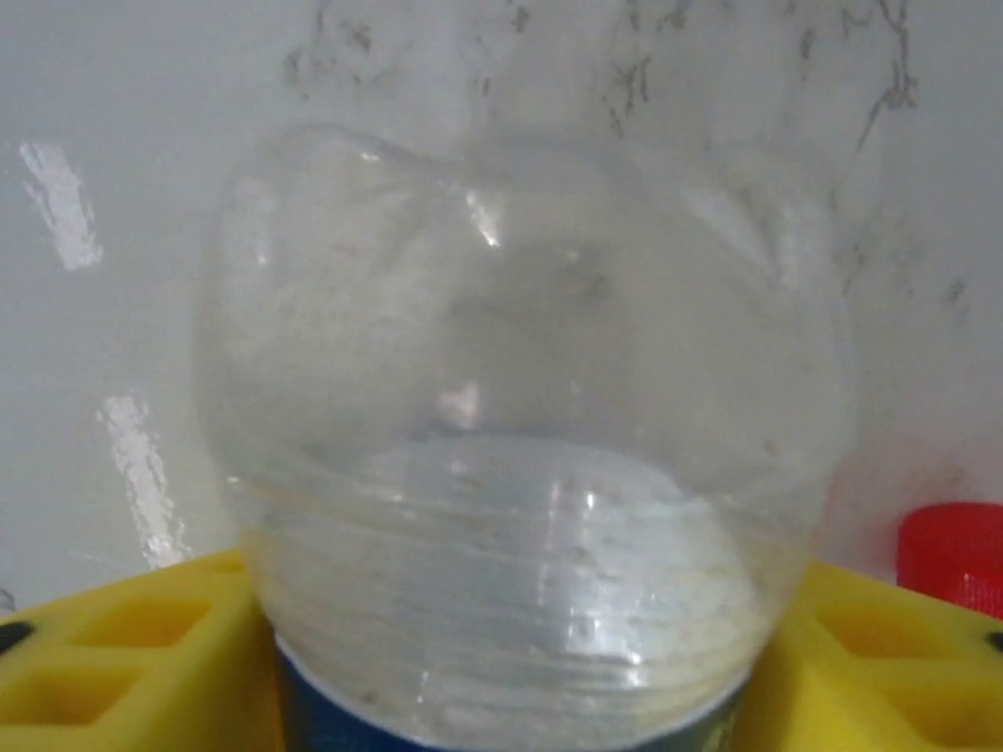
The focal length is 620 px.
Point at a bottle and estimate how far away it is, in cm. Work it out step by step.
Pixel: (527, 398)
Endpoints: (208, 436), (847, 442)
Apparent span = √((847 − 208)² + (442 − 436)²) = 639 px
Physical span ≈ 10.9 cm
Distance = focal length × physical span ÷ apparent span = 620 × 10.9 ÷ 639 = 10.6 cm
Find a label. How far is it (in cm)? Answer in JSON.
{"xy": [318, 727], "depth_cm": 5.7}
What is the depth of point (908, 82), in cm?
9.2
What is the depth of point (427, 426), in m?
0.096
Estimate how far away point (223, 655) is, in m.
0.066
